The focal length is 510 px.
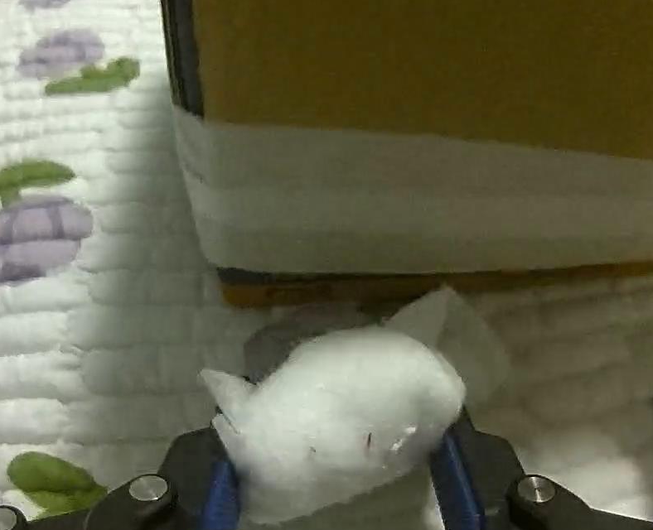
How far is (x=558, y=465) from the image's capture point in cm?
12.6

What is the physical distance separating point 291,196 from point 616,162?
3.10 inches

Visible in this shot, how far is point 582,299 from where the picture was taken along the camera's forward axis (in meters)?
0.16

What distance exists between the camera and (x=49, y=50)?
22.3 centimetres

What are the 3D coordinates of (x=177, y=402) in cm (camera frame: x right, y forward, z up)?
(-4.1, 13.4, -3.8)

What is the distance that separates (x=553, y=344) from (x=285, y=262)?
0.09m

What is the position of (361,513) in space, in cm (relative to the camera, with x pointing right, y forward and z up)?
(0.9, 11.8, -6.2)

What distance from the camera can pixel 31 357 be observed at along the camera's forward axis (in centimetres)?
13.8

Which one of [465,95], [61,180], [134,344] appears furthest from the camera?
[61,180]

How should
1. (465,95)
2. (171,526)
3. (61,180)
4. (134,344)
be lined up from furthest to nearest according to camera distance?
(61,180) > (134,344) > (465,95) > (171,526)

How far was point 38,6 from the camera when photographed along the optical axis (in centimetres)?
24.7

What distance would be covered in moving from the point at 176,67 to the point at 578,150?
8.8 cm

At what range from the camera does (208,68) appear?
0.285 feet

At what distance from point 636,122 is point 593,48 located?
26 mm

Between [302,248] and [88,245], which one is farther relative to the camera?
[88,245]

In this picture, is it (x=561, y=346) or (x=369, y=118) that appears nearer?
(x=369, y=118)

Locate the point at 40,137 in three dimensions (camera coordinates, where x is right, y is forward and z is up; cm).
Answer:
(-12.2, 18.8, 5.4)

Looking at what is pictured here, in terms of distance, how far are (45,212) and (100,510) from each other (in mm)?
131

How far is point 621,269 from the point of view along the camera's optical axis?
0.512 ft

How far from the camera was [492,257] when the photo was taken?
0.14m

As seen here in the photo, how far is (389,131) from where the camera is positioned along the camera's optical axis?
0.10 meters

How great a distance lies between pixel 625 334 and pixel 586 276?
0.98 inches
